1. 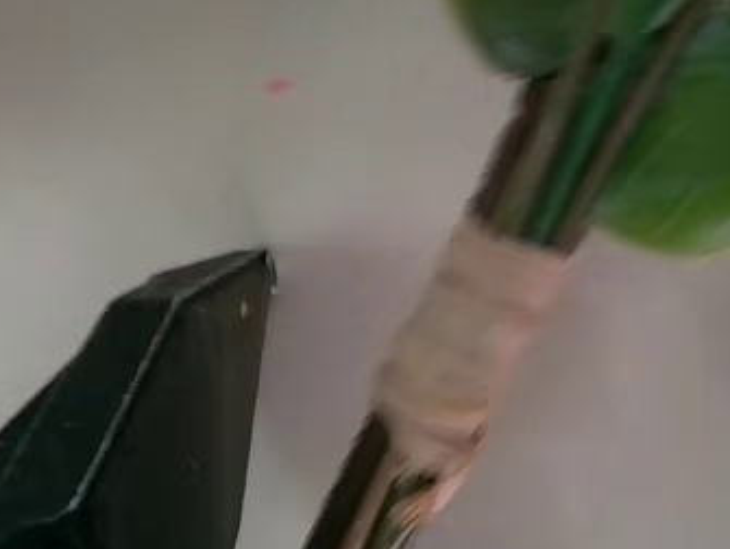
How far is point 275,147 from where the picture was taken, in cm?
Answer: 10.6 centimetres
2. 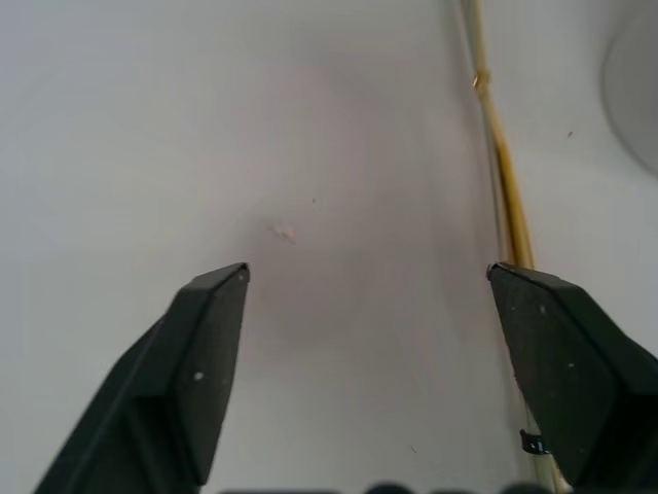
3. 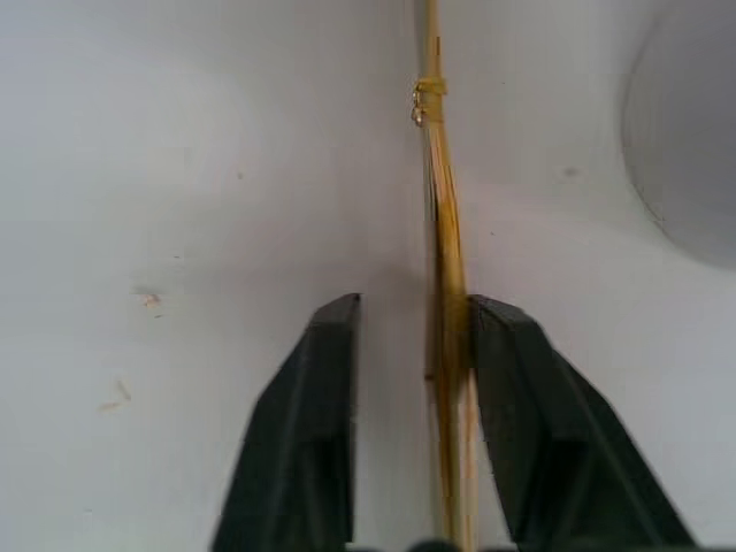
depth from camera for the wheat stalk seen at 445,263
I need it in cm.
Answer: 10.6 centimetres
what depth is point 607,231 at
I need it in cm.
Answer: 11.6 centimetres
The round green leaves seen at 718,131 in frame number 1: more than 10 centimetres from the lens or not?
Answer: No
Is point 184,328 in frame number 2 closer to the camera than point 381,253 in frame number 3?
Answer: Yes
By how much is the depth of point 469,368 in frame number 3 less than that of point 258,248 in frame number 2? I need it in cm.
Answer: 3.0 centimetres
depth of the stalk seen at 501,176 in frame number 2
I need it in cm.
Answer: 13.3 centimetres
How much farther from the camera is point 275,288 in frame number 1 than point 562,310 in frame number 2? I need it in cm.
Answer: 3.4 centimetres
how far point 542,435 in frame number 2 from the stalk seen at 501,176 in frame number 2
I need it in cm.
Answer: 8.4 centimetres
